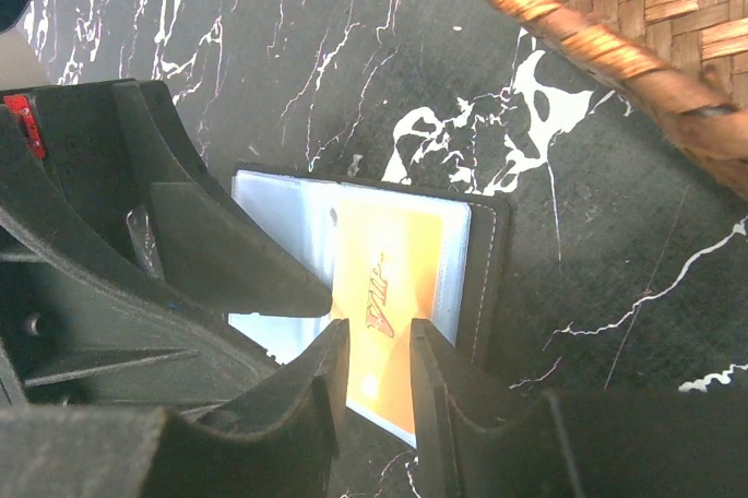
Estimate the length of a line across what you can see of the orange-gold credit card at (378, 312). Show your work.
Real size ≈ 8.8 cm
Endpoints: (366, 415), (392, 206)
Size in pixels = sqrt((392 - 366)^2 + (415 - 206)^2) = 211 px
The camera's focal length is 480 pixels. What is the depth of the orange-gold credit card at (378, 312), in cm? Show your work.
Distance from the camera = focal length * real size / size in pixels = 480 * 8.8 / 211 = 20.0 cm
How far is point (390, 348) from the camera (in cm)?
18.6
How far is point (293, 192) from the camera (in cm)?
21.6
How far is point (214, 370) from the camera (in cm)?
15.1
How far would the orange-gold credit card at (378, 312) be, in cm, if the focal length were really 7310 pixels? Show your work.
Distance from the camera = focal length * real size / size in pixels = 7310 * 8.8 / 211 = 304.9 cm
